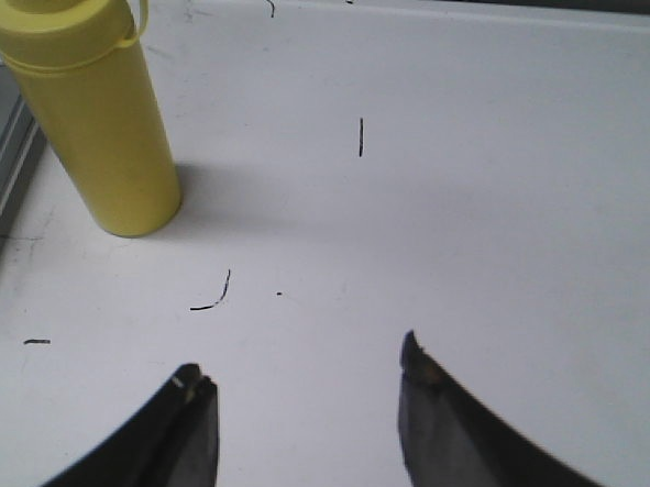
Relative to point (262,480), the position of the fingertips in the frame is higher.
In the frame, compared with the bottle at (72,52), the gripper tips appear lower.
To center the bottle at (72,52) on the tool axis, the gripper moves 101 mm left and 69 mm up.
